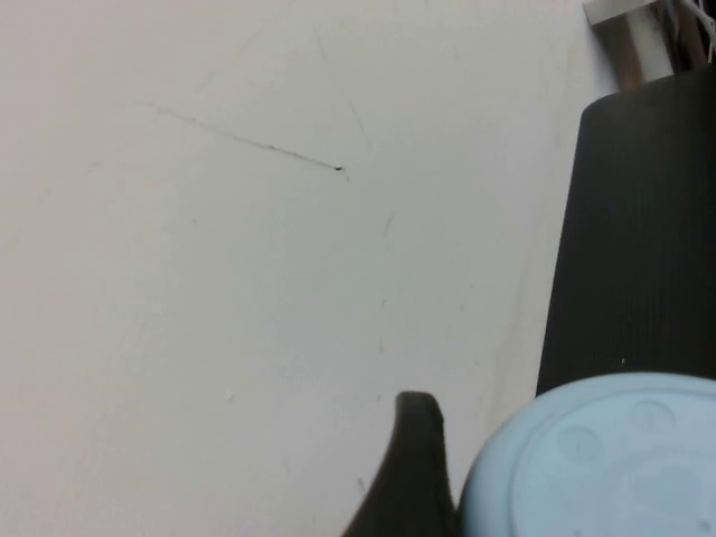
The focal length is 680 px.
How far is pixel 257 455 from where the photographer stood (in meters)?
0.22

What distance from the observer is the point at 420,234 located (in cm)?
34.4

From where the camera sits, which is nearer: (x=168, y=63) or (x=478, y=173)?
(x=168, y=63)

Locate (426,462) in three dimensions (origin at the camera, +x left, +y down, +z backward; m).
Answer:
(-0.009, 0.024, -0.088)

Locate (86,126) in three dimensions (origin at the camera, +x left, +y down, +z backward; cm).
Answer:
(7.6, -4.1, -19.1)

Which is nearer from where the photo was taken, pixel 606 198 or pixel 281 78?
pixel 281 78

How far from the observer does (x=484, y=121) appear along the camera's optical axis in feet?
1.48

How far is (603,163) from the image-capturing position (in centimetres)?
59.1

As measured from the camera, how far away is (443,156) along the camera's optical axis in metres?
0.39

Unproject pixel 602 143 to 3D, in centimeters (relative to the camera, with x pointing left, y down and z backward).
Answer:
(-21.6, -11.8, -61.4)

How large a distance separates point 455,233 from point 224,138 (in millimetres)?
178

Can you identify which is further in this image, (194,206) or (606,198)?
(606,198)

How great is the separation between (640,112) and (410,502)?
0.62 meters

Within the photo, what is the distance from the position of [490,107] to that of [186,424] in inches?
13.29

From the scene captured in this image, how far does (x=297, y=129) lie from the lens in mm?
272

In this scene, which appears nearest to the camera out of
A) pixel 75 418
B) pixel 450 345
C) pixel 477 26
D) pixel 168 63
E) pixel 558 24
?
pixel 75 418

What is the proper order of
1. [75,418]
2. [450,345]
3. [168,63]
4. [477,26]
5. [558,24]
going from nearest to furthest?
1. [75,418]
2. [168,63]
3. [450,345]
4. [477,26]
5. [558,24]

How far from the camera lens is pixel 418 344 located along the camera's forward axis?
1.061ft

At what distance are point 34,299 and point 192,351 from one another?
0.167 feet

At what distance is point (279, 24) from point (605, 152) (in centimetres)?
40.9

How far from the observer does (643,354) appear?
43.4cm

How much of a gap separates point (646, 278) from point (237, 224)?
34.2 centimetres

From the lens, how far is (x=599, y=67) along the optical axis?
793mm
